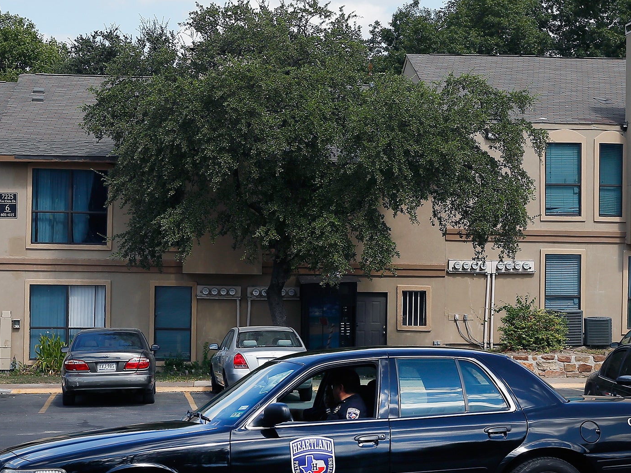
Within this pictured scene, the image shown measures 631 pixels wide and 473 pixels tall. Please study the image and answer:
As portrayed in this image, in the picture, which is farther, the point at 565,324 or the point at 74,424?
the point at 565,324

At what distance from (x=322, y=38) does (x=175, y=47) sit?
3988 millimetres

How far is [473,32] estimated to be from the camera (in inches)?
1904

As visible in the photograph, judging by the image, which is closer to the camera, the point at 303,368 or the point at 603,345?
the point at 303,368

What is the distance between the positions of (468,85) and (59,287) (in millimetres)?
11935

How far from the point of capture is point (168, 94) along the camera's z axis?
74.5 feet

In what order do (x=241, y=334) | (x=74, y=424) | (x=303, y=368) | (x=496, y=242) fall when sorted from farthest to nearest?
(x=496, y=242), (x=241, y=334), (x=74, y=424), (x=303, y=368)

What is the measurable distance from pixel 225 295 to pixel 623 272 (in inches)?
429

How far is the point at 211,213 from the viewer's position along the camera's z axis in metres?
24.3

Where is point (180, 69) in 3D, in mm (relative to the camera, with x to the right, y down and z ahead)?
(-3351, -4165, 25038)

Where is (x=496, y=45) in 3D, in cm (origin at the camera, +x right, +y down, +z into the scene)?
(886, -938, 4878)

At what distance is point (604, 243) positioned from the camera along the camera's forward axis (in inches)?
1067

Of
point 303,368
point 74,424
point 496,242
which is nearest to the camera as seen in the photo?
point 303,368

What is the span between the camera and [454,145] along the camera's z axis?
852 inches

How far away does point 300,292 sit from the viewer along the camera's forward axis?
1061 inches

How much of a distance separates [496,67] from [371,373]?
25.3m

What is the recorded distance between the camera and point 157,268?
25959 mm

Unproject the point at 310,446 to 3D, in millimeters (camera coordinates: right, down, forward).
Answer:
(-35, 1542, 7278)

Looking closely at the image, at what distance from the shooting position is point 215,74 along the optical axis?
22.1 meters

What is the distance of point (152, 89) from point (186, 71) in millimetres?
1388

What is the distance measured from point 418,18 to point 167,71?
31.9 metres

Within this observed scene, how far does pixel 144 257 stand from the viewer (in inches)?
981

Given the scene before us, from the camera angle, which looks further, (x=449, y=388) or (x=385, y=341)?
(x=385, y=341)
